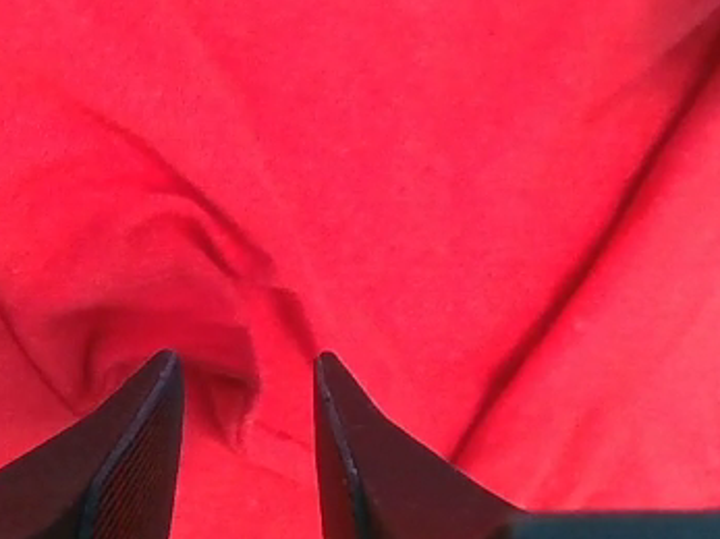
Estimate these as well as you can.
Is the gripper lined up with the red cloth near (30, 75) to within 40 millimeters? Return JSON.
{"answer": false}
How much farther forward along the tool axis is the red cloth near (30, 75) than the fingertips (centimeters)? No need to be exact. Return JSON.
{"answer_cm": 3}
